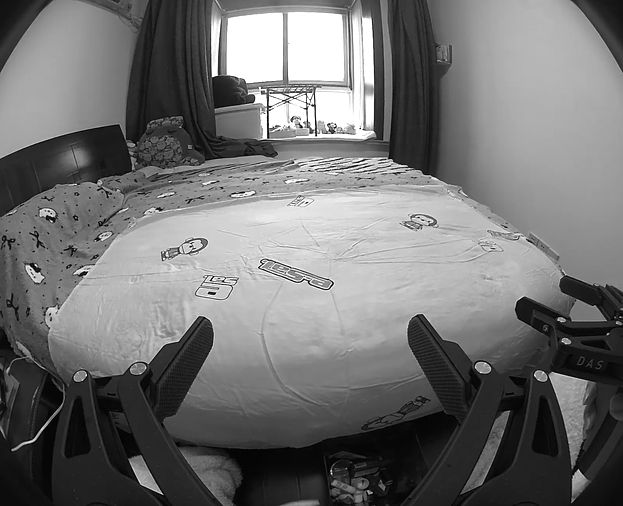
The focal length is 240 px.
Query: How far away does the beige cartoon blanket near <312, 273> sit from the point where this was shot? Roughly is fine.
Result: roughly 411 mm
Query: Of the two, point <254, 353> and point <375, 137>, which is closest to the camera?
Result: point <254, 353>
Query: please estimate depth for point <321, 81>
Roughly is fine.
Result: roughly 2138 mm
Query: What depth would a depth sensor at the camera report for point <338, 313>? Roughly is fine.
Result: roughly 322 mm
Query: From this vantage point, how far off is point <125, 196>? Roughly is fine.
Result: roughly 870 mm
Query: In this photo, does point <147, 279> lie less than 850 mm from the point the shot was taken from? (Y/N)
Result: Y
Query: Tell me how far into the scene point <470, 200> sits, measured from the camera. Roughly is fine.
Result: roughly 758 mm
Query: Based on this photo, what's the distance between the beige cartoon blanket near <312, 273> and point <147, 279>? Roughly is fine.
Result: roughly 328 mm
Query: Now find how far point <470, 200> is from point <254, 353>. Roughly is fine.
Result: roughly 892 mm
